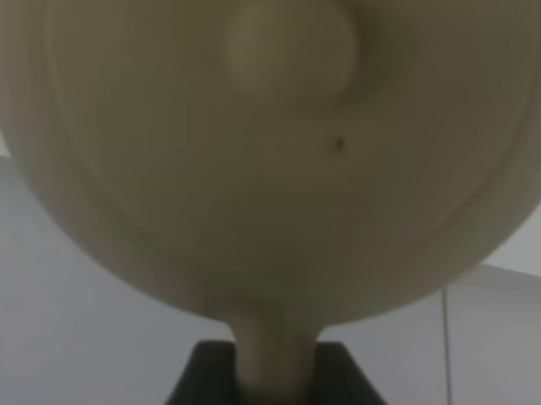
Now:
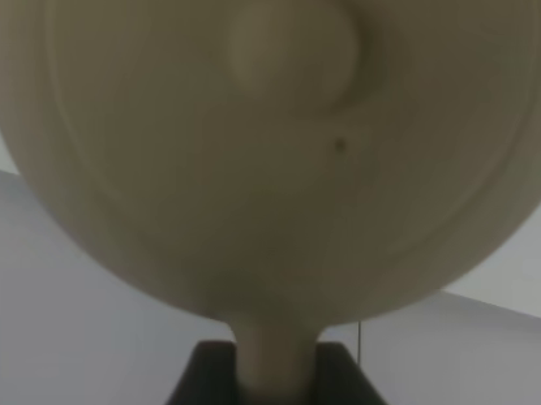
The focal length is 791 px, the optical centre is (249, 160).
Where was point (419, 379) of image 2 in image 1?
[508, 360]
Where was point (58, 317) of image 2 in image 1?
[147, 308]
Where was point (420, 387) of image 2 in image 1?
[510, 368]
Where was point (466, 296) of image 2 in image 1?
out of view
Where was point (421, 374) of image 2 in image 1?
[510, 354]
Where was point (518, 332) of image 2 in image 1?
out of view
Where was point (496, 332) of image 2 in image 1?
out of view
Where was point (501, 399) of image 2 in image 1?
out of view
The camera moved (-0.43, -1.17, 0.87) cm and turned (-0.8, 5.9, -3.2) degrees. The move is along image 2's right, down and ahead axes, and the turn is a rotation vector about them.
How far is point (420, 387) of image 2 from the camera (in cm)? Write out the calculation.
In image 1: (510, 368)
Lens distortion: small
Without the rotation = (510, 368) rotated by (0.8, -5.9, 3.2) degrees = (410, 362)
Parallax in y = 362 − 387 = -25 px
Pixels from centre = 362 − 160 = 202 px
Depth = (focal length × move down − pixels from centre × move ahead) ÷ parallax = (791 × (-1.17) − 202 × 0.87) ÷ (-25) = (-925.47 − 175.74) ÷ (-25) = -1101.21 ÷ (-25) = 44.0 cm
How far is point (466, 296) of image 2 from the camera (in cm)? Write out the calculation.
In image 1: out of view, so can't triangulate
Depth ≈ 44.1 cm
